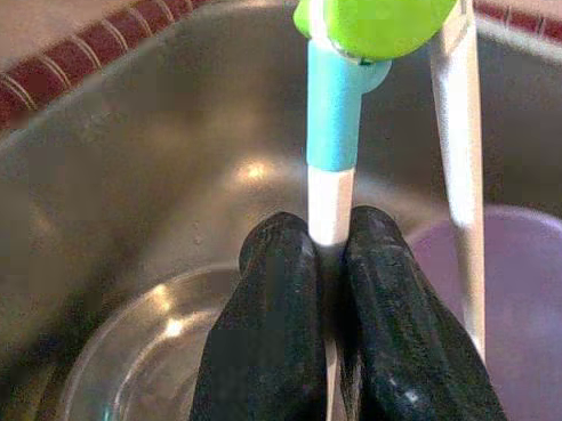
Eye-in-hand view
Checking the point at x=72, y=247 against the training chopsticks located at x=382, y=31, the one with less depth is the training chopsticks located at x=382, y=31.
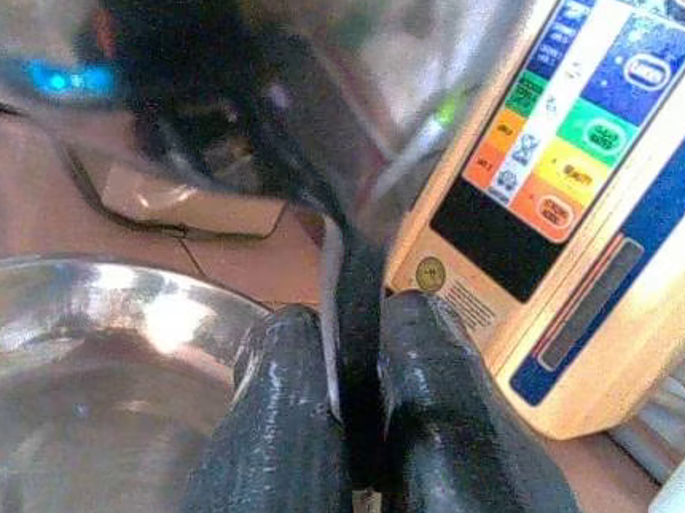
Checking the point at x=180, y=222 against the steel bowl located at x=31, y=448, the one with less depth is the steel bowl located at x=31, y=448.
